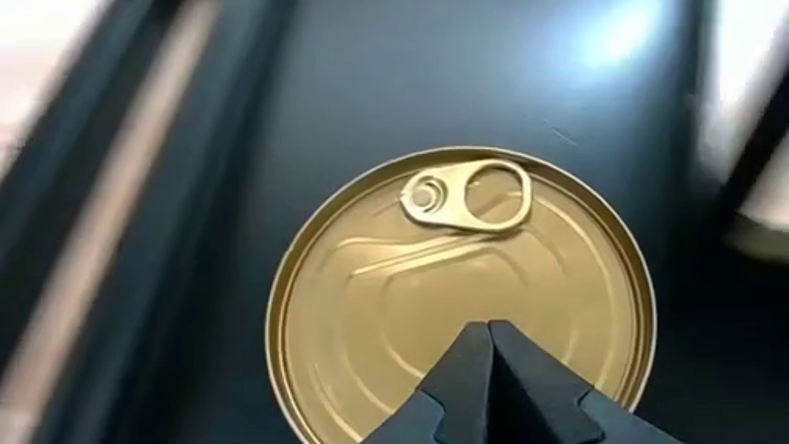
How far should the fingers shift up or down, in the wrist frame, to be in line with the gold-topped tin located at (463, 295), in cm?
up: 0.8
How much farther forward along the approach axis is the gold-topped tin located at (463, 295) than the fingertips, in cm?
1.1
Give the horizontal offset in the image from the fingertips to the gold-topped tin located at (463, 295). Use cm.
left: 0.6
